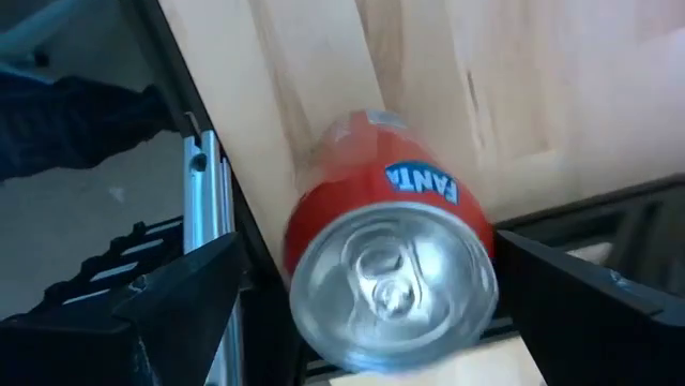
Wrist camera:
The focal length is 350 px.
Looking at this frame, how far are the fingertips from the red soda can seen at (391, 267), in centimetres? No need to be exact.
About 2 cm.
